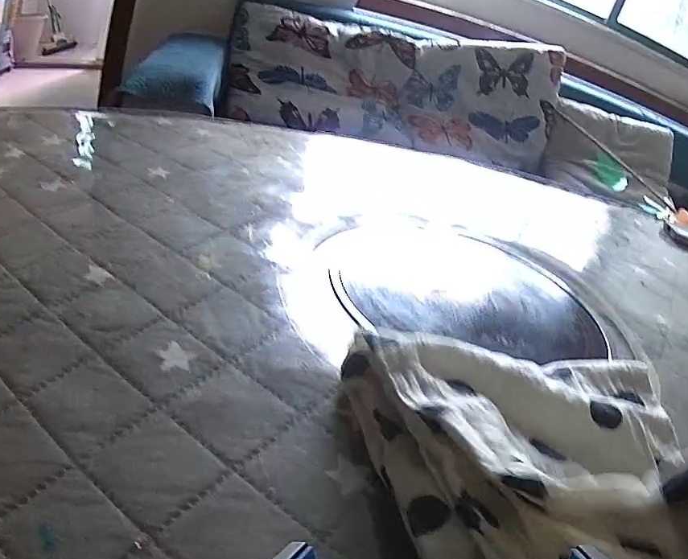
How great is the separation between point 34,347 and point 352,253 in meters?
0.254

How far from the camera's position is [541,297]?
49.8cm

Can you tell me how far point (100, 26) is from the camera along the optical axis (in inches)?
149.72

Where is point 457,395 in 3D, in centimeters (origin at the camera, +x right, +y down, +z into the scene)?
(5.1, 5.1, 26.2)

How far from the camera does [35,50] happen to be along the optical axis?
3616 millimetres

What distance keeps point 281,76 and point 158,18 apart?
58.0cm

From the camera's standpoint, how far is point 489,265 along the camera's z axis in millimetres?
521

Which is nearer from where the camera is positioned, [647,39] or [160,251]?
[160,251]

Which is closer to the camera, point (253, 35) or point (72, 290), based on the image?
point (72, 290)

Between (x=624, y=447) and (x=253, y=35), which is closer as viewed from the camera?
(x=624, y=447)

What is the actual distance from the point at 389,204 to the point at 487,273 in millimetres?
127

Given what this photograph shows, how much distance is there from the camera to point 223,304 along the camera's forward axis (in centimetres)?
37.0

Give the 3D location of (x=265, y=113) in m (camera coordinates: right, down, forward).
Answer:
(-0.247, -0.510, 1.776)

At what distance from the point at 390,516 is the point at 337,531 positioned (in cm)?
2.8

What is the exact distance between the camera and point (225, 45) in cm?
185.1

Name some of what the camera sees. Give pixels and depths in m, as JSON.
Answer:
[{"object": "table", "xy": [39, 295], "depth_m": 0.338}, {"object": "grey star-quilted desk", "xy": [39, 343], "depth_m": 0.303}]

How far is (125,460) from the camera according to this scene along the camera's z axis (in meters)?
0.251

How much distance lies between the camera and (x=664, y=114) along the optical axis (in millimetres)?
2573
